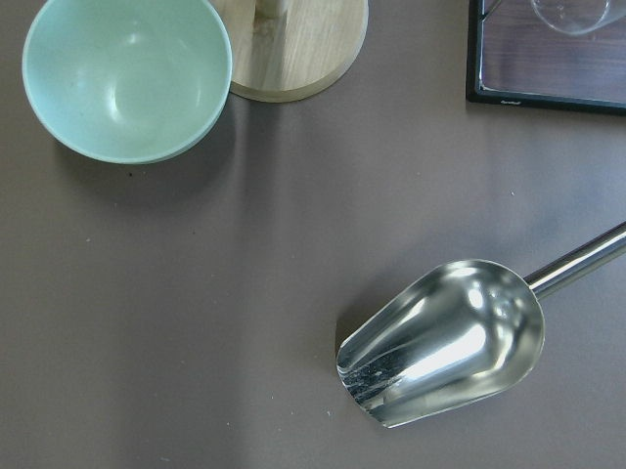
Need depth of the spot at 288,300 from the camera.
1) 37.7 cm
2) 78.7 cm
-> 1) 37.7 cm
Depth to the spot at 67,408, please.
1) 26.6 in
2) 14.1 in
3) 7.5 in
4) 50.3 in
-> 2) 14.1 in
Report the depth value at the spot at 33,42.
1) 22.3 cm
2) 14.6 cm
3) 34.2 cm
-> 3) 34.2 cm
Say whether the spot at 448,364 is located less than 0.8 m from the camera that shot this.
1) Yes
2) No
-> 1) Yes
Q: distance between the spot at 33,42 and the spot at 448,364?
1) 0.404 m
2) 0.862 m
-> 1) 0.404 m
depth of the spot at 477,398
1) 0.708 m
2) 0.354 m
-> 2) 0.354 m
